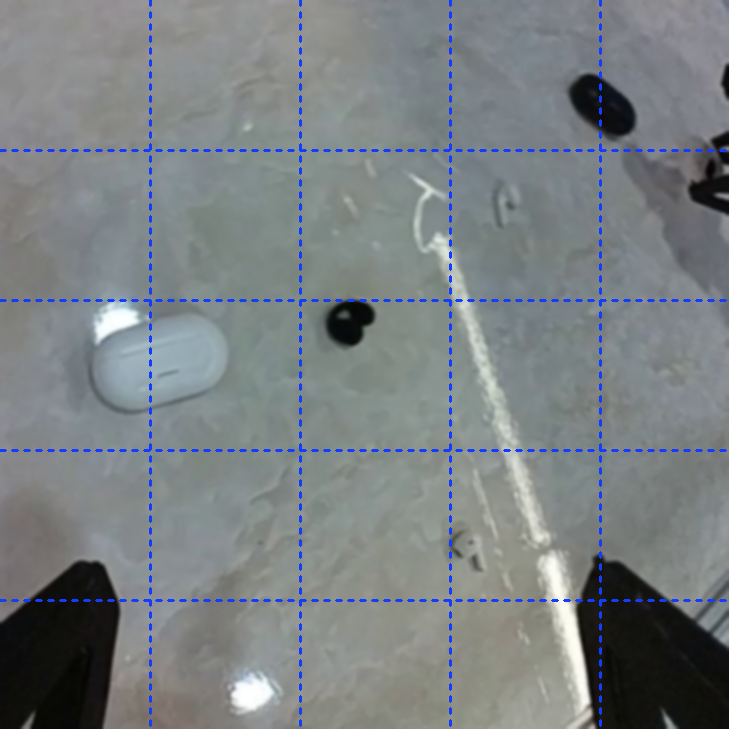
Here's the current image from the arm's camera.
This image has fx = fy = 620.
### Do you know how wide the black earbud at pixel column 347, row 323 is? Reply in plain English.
Maybe 2.6cm.

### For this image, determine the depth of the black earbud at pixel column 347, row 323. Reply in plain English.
Close to 33.7cm.

